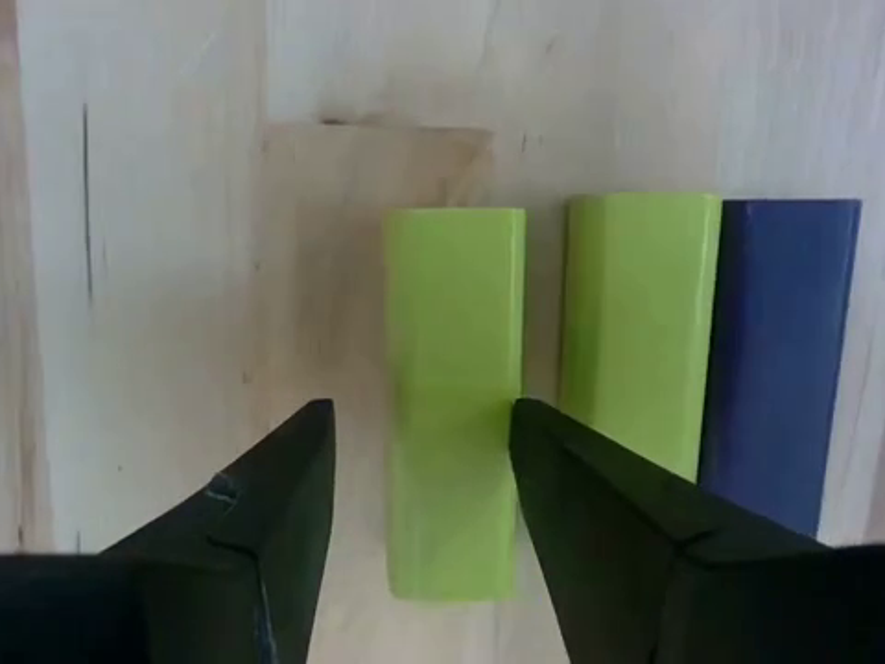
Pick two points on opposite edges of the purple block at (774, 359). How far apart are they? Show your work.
Actual size: about 2.5 cm
Edge pixels: (710, 352), (840, 368)
Apparent size = sqrt((840 - 710)^2 + (368 - 352)^2) = 131 px
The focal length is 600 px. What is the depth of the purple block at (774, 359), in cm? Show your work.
Depth = focal length * actual size / apparent size = 600 * 2.5 / 131 = 11.5 cm
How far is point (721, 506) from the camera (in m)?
0.07
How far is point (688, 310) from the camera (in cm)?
10.9
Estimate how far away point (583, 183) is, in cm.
11.8
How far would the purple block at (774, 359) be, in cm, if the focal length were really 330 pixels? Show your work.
Depth = focal length * actual size / apparent size = 330 * 2.5 / 131 = 6.3 cm
